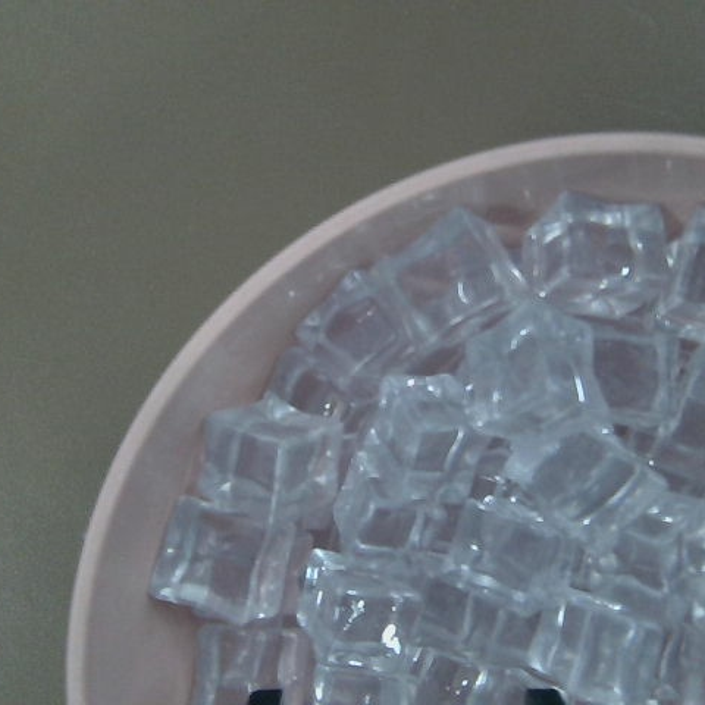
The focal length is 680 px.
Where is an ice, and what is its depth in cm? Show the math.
Position in the image: (223, 564)
Edge pixels: (161, 546), (285, 579)
Size in the image = √((285 - 161)² + (579 - 546)²) = 128 px
True size ≈ 2.9 cm
Depth = focal length · true size / size in the image = 680 · 2.9 / 128 = 15.4 cm
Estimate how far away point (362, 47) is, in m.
0.22
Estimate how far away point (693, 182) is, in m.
0.14
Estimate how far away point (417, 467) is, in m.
0.16
